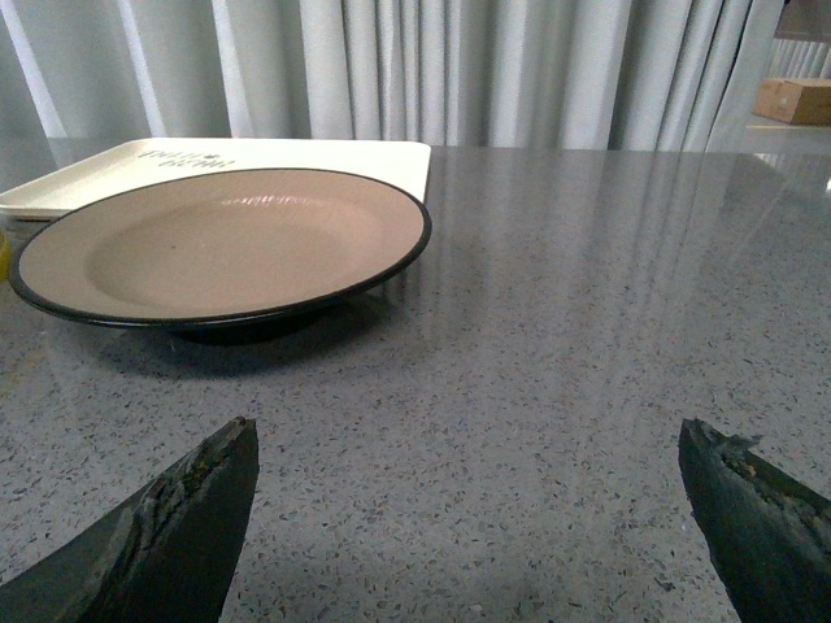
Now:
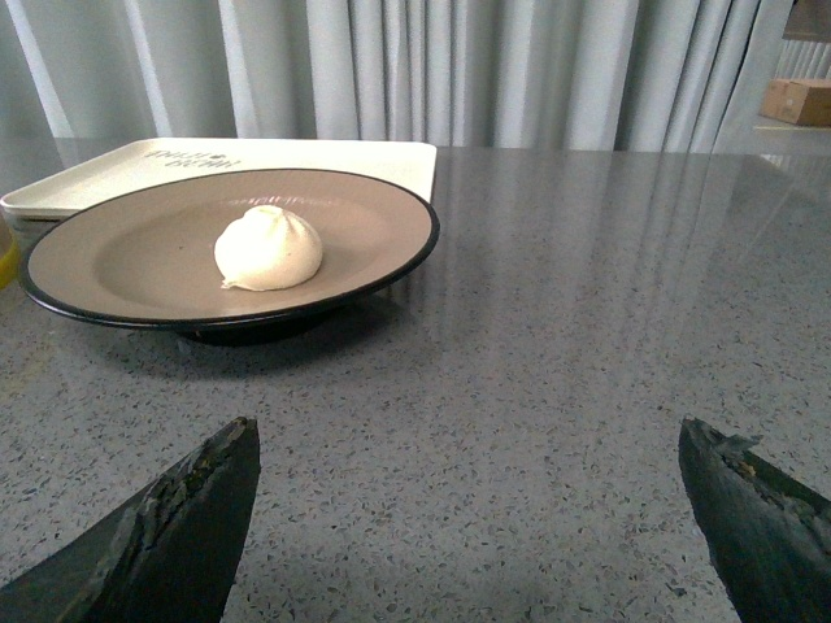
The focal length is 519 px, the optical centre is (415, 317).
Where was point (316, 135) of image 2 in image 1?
[310, 135]
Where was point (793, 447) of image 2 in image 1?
[782, 442]
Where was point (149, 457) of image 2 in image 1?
[141, 456]
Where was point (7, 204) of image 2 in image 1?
[1, 204]
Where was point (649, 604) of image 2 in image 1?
[638, 598]
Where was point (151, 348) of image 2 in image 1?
[143, 348]
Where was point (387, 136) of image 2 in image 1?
[382, 136]
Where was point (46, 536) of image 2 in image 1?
[36, 536]
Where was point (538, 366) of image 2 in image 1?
[530, 364]
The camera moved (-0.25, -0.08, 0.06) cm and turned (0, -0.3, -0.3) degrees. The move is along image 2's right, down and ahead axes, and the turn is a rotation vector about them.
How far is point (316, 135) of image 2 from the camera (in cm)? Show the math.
Match in image 1: (310, 135)
Lens distortion: small
Corrected for the turn = (310, 135) rotated by (0, 0.3, 0.3) degrees = (314, 135)
Disparity in x = 314 - 316 = -2 px, too small to triangulate
Estimated depth ≈ 72.3 cm
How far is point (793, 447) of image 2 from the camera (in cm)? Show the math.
Match in image 1: (782, 442)
Lens distortion: small
Corrected for the turn = (782, 442) rotated by (0, 0.3, 0.3) degrees = (785, 444)
Disparity in x = 785 - 793 = -8 px, too small to triangulate
Estimated depth ≈ 21.6 cm
